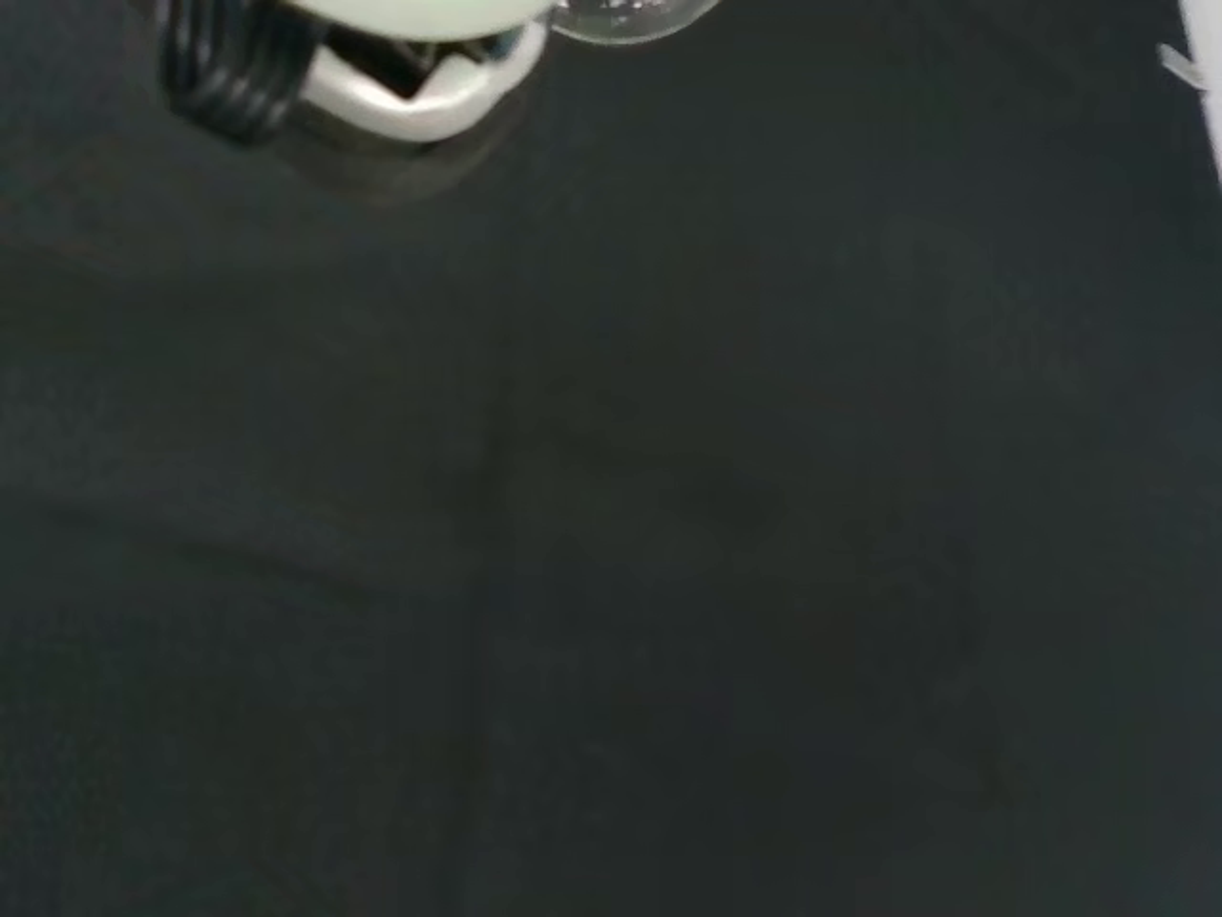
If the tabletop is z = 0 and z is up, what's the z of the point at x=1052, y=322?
0.0 in.
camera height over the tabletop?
12.5 in.
